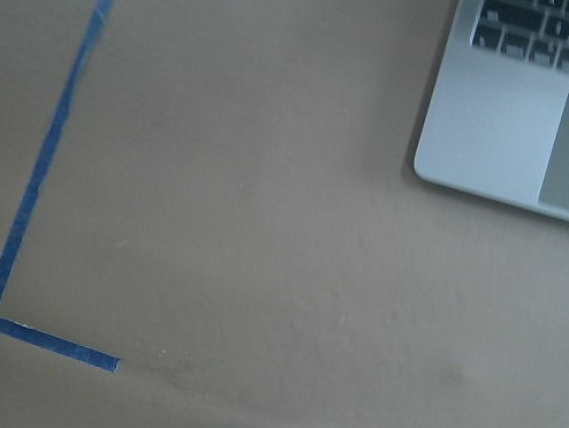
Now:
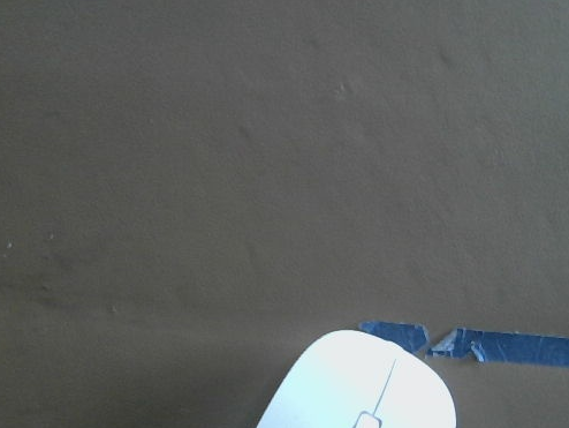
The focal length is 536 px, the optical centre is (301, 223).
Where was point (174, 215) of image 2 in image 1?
[248, 357]
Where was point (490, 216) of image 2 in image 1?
[398, 395]
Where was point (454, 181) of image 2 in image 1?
[385, 374]
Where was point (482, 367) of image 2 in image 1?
out of view
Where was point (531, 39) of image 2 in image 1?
[436, 318]
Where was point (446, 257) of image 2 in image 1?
[373, 410]
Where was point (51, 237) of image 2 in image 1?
[185, 352]
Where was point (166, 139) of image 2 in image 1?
[254, 320]
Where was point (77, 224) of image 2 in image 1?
[200, 349]
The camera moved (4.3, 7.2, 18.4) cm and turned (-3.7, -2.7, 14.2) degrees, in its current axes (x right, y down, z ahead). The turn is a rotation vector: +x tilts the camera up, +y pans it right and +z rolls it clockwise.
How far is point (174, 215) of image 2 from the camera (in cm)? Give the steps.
Match in image 1: (248, 357)
Lens distortion: small
Without the rotation = (248, 357) rotated by (3.7, 2.7, -14.2) degrees = (303, 326)
Shift in x = 303 - 174 = 129 px
Pixels from centre = 303 - 301 = 2 px
Depth = (focal length × move right - pixels from centre × move ahead) / shift = (536 × 4.3 - 2 × 18.4) / 129 = (2304.8 - 36.8) / 129 = 2268 / 129 = 17.6 cm
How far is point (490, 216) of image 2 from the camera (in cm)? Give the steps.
Match in image 1: (398, 395)
Lens distortion: small
Without the rotation = (398, 395) rotated by (3.7, 2.7, -14.2) degrees = (457, 328)
Shift in y = 328 - 216 = 112 px
Pixels from centre = 328 - 223 = 105 px
Depth = (focal length × move down - pixels from centre × move ahead) / shift = (536 × 7.2 - 105 × 18.4) / 112 = (3859.2 - 1932) / 112 = 1927.2 / 112 = 17.2 cm
